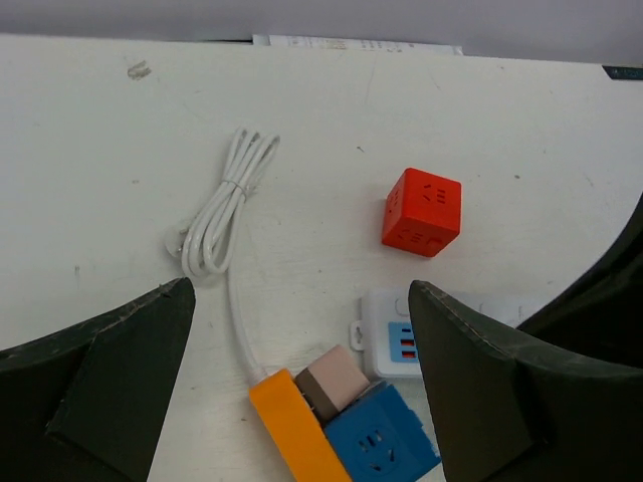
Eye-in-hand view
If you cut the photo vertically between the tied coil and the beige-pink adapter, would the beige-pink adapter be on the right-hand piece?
Yes

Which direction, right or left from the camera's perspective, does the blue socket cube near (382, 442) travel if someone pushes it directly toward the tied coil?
Left

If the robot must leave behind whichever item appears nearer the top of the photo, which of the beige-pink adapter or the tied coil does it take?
The beige-pink adapter

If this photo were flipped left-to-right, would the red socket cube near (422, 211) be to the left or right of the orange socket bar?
Left

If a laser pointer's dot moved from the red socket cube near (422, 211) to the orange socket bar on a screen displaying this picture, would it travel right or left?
Left

